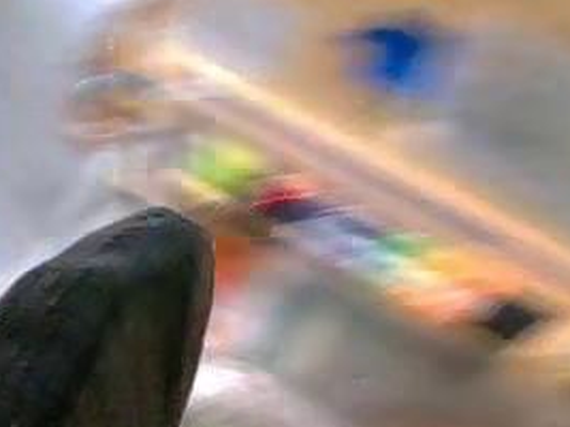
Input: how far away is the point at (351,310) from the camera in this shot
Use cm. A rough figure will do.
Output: 45 cm
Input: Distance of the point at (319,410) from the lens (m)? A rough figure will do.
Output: 0.48 m
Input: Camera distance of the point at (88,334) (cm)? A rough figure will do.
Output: 7 cm
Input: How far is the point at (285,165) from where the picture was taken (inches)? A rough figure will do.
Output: 16 in
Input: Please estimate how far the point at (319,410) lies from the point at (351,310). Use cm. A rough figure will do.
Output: 7 cm
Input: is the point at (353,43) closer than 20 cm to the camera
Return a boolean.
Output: false
